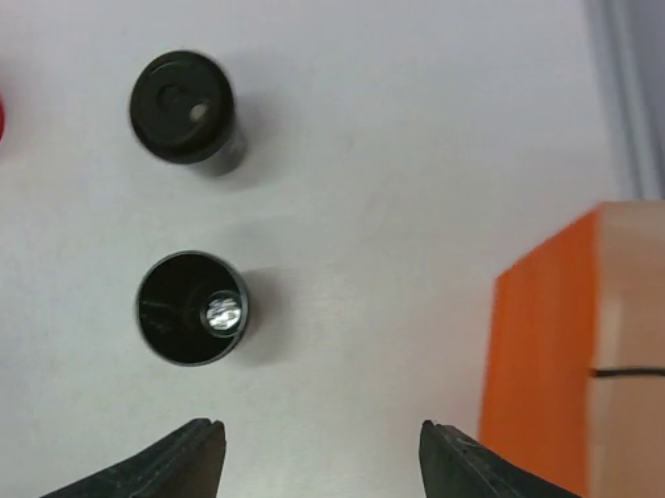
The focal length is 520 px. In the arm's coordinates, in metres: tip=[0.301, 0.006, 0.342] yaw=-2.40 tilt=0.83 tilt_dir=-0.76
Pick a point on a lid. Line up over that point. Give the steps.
Lid: pixel (182, 98)
Spot straight below the gripper: (342, 320)
Offset right in the image: about -0.117 m
Offset up in the image: about 0.170 m
Image right, in the arm's axes = (cos(yaw), sin(yaw)) = (cos(-2.40), sin(-2.40)) = (-0.737, -0.675)
Image up, in the arm's axes = (-sin(yaw), cos(yaw)) = (0.675, -0.737)
Move = offset right * image right + offset up * image up = -0.117 * (-0.737, -0.675) + 0.170 * (0.675, -0.737) = (0.201, -0.046) m
New position = tip + move = (0.301, 0.006) + (0.201, -0.046) = (0.502, -0.040) m
Length of the move = sqrt(0.201^2 + (-0.046)^2) = 0.206 m
Lined up to begin with (within 0.02 m)? 0.206 >= 0.02, so no
